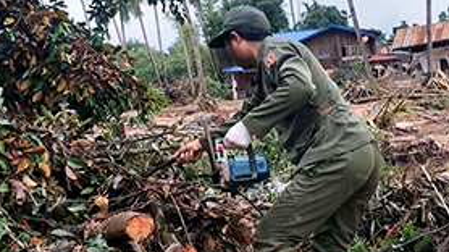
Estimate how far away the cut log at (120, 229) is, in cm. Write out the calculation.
Edges: (87, 226), (155, 227)
Physical size ≈ 33.5 cm
Size in the image = sqrt((155 - 87)^2 + (227 - 226)^2) = 68 px
Focal length ≈ 610 px
Depth = focal length * physical size / size in the image = 610 * 33.5 / 68 = 300.5 cm
